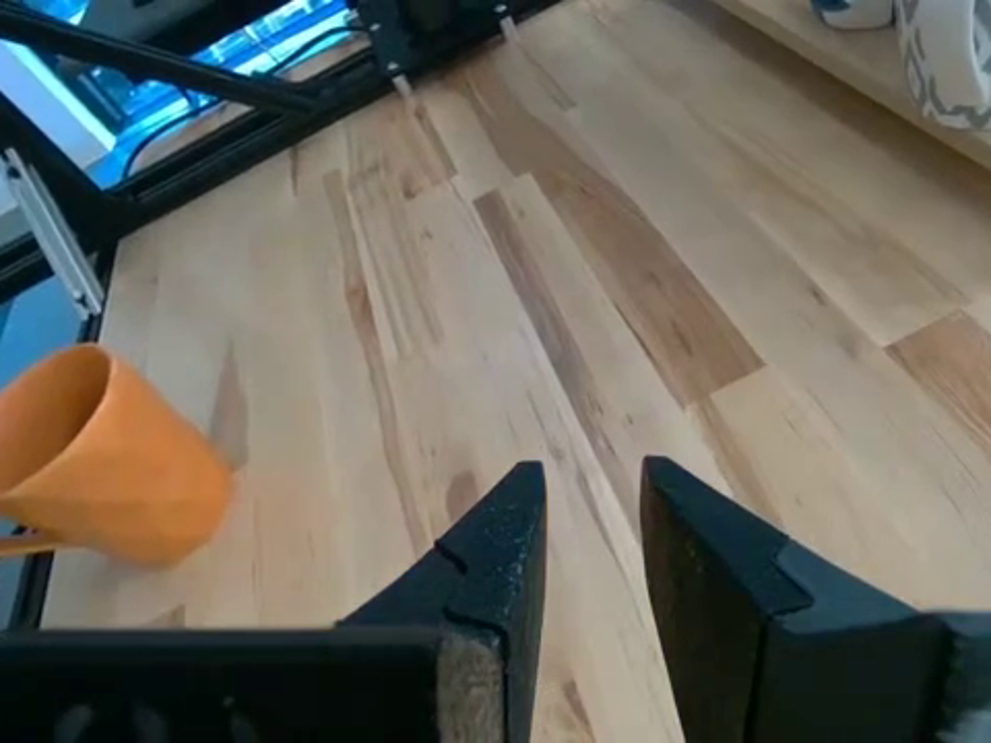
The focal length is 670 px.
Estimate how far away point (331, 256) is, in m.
0.484
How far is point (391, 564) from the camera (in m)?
0.311
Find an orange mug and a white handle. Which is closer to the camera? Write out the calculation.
Orange mug: pixel (83, 461), depth ≈ 29.1 cm
White handle: pixel (954, 34), depth ≈ 24.5 cm
Compare the depths: 24.5 < 29.1
Closer: white handle
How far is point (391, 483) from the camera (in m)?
0.339
